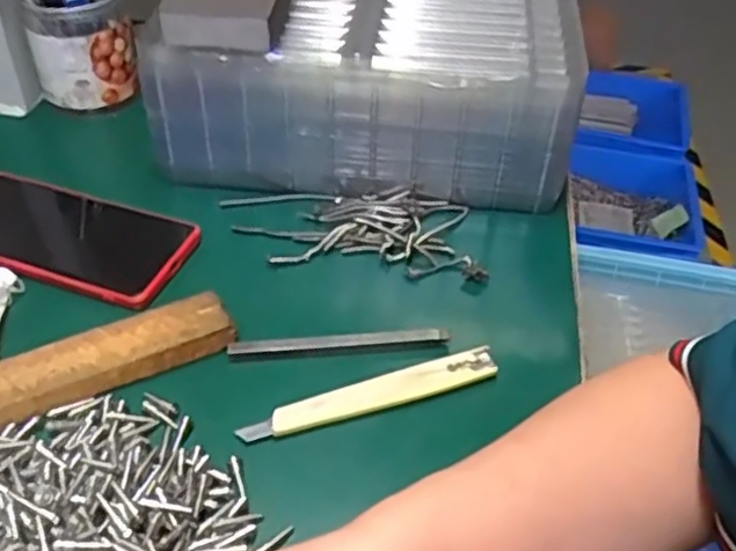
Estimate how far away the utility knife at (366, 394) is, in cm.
41.0
